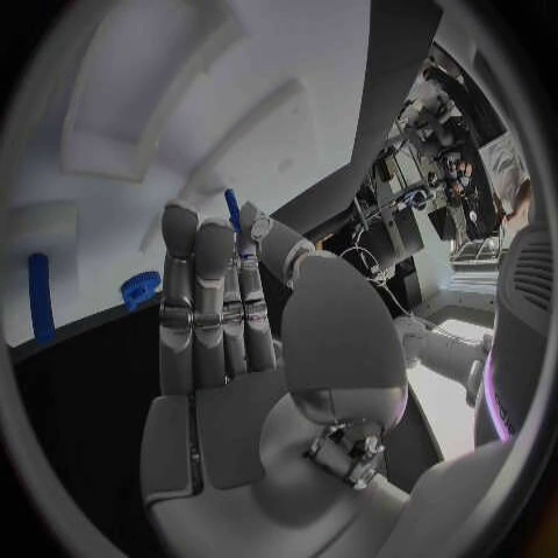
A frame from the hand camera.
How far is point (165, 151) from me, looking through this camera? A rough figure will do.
~6 cm
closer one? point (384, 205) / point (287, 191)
point (287, 191)
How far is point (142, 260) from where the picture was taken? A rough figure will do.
~14 cm
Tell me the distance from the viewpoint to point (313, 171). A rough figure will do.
~18 cm
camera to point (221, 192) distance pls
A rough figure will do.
~13 cm
